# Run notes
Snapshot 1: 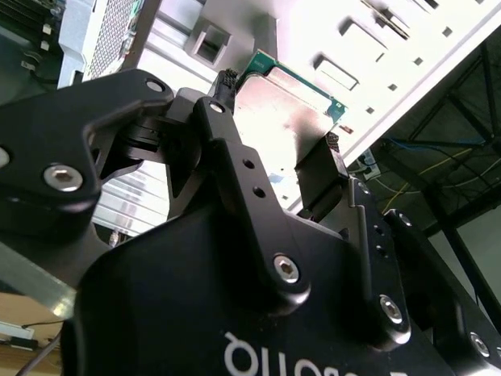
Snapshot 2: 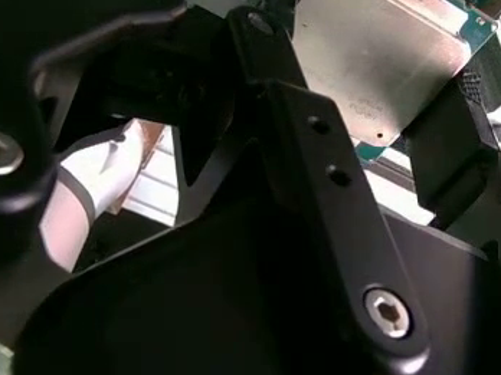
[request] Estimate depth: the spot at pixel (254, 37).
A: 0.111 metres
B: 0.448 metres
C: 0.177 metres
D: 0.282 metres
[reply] A
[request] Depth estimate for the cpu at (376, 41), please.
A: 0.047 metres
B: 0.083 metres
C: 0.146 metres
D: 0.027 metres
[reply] C
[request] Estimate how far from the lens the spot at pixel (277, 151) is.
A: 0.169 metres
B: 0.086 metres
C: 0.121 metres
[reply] B
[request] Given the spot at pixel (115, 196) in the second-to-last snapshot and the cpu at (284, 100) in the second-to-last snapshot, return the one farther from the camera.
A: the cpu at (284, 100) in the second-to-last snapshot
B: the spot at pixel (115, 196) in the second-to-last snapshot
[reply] B
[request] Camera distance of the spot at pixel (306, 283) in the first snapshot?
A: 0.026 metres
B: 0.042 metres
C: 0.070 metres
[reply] C
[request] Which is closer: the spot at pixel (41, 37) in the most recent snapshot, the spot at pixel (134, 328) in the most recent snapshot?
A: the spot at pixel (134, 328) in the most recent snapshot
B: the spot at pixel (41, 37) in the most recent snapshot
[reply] A
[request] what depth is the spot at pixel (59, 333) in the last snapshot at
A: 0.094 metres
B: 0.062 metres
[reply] B
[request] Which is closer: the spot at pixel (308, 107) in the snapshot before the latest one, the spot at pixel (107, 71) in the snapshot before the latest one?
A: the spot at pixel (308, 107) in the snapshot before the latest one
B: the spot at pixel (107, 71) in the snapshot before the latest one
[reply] A
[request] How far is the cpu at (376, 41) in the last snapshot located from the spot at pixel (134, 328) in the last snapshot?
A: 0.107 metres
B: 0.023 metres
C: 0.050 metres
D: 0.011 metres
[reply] A
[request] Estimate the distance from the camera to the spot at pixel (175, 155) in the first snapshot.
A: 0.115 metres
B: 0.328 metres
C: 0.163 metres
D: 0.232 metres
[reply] A
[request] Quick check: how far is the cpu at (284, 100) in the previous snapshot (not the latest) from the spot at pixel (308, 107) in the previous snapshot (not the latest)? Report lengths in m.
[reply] 0.012 metres
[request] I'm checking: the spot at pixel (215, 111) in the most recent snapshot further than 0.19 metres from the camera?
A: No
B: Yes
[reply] A
